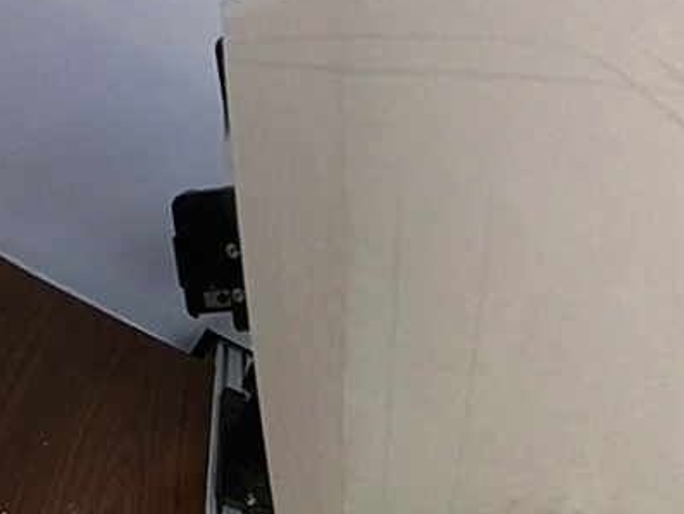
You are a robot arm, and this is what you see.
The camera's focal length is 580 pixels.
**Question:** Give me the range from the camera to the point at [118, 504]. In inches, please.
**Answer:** It's roughly 18.5 inches from the lens.

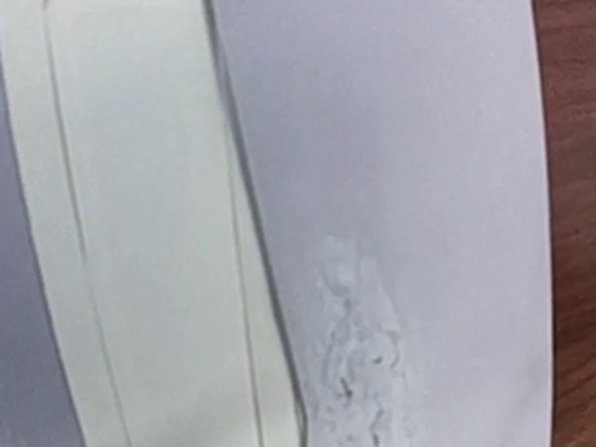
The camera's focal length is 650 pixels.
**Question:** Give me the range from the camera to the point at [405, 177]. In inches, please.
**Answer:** It's roughly 5.7 inches from the lens.

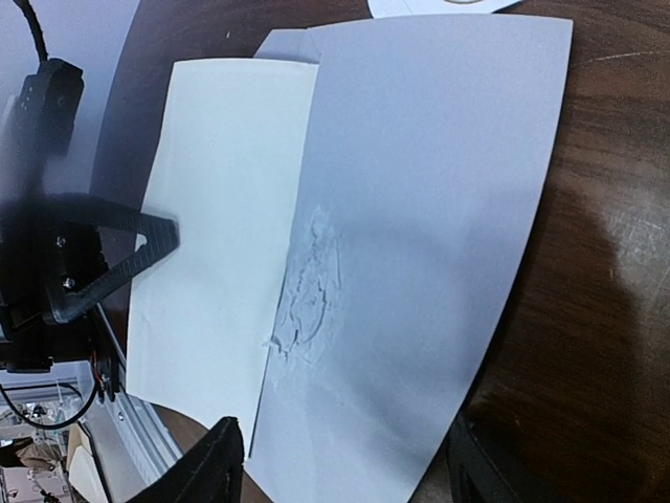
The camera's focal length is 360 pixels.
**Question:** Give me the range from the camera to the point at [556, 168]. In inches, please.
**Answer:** It's roughly 3.1 inches from the lens.

